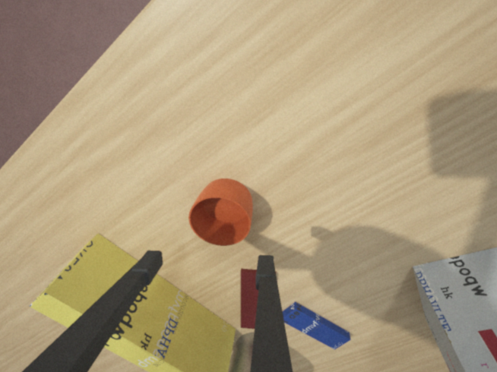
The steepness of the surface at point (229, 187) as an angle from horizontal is 86°.
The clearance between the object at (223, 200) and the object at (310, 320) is 10.8 cm.
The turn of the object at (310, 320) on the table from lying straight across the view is 35°.
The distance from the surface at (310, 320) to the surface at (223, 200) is 15.3 cm.
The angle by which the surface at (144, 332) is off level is 90°.
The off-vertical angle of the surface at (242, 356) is 8°.
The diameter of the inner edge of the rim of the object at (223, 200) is 4.1 cm.
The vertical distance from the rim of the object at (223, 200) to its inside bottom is 2.5 cm.
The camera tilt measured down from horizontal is 58°.
